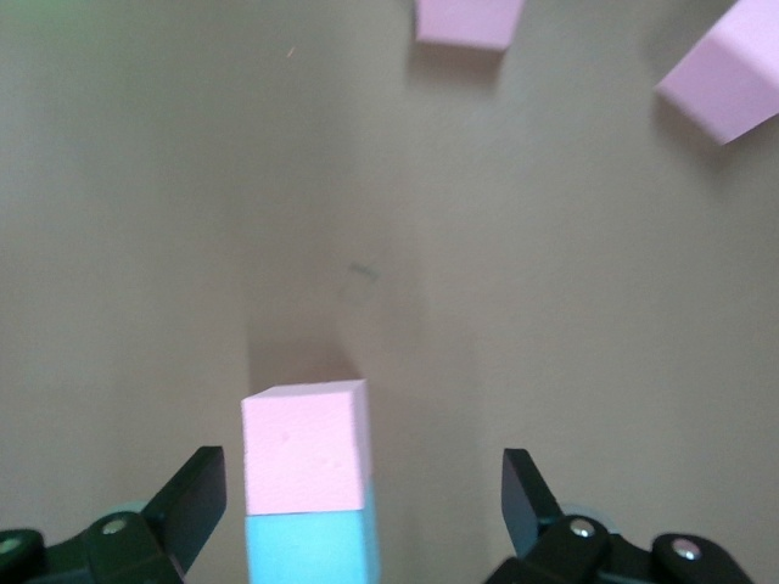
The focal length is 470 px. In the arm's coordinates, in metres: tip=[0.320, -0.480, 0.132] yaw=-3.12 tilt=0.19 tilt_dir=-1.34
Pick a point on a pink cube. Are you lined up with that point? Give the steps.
Pink cube: pixel (723, 84)
Where the gripper would land: (387, 416)
Offset right in the image ≈ 0.201 m
Offset up in the image ≈ 0.192 m
Image right, in the arm's axes = (cos(yaw), sin(yaw)) = (cos(-3.12), sin(-3.12)) = (-1.000, -0.022)
Image up, in the arm's axes = (-sin(yaw), cos(yaw)) = (0.022, -1.000)
Move = offset right * image right + offset up * image up = 0.201 * (-1.000, -0.022) + 0.192 * (0.022, -1.000) = (-0.197, -0.196) m
Goal = tip + move = (0.320, -0.480) + (-0.197, -0.196) = (0.123, -0.676) m
Length of the move = sqrt((-0.197)^2 + (-0.196)^2) = 0.278 m
Lined up (within 0.02 m)? 0.278 >= 0.02, so no
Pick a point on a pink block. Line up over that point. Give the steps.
Pink block: pixel (471, 23)
Where the gripper would land: (387, 416)
Offset right in the image ≈ 0.059 m
Offset up in the image ≈ 0.243 m
Image right, in the arm's axes = (cos(yaw), sin(yaw)) = (cos(-3.12), sin(-3.12)) = (-1.000, -0.022)
Image up, in the arm's axes = (-sin(yaw), cos(yaw)) = (0.022, -1.000)
Move = offset right * image right + offset up * image up = 0.059 * (-1.000, -0.022) + 0.243 * (0.022, -1.000) = (-0.054, -0.244) m
Goal = tip + move = (0.320, -0.480) + (-0.054, -0.244) = (0.266, -0.724) m
Length of the move = sqrt((-0.054)^2 + (-0.244)^2) = 0.250 m
Lined up to begin with (within 0.02 m)? 0.250 >= 0.02, so no
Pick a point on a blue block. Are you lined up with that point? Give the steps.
Blue block: pixel (296, 548)
Where the gripper would land: (387, 416)
Offset right in the image ≈ -0.043 m
Offset up in the image ≈ -0.057 m
Image right, in the arm's axes = (cos(yaw), sin(yaw)) = (cos(-3.12), sin(-3.12)) = (-1.000, -0.022)
Image up, in the arm's axes = (-sin(yaw), cos(yaw)) = (0.022, -1.000)
Move = offset right * image right + offset up * image up = -0.043 * (-1.000, -0.022) + (-0.057) * (0.022, -1.000) = (0.042, 0.058) m
Goal = tip + move = (0.320, -0.480) + (0.042, 0.058) = (0.362, -0.422) m
Length of the move = sqrt(0.042^2 + 0.058^2) = 0.072 m
Lined up (within 0.02 m)? 0.072 >= 0.02, so no
